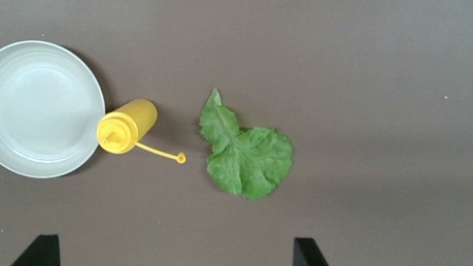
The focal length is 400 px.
For the yellow squeeze bottle seen at [123, 128] to be centred across the width of the image, it must move to the right.
Carrying the yellow squeeze bottle seen at [123, 128] to the lettuce leaf seen at [250, 161] means a horizontal move to the right in the frame.
